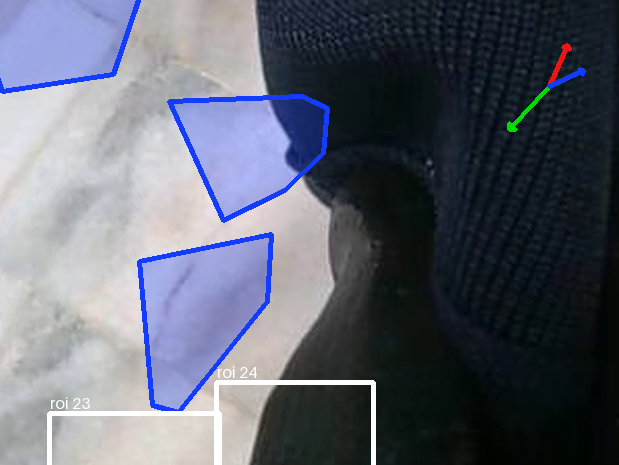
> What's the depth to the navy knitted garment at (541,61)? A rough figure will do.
Maybe 62 mm.
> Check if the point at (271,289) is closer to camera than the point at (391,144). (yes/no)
no
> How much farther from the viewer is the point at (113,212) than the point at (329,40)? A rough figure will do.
785 mm, approximately.
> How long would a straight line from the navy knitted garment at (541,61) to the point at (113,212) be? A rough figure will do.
My estimate is 829 mm.
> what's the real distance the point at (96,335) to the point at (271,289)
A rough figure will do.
I get 187 mm.
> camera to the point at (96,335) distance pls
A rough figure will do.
Maybe 867 mm.
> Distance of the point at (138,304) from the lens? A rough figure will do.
853 mm.
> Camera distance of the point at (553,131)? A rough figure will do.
It's 61 mm away.
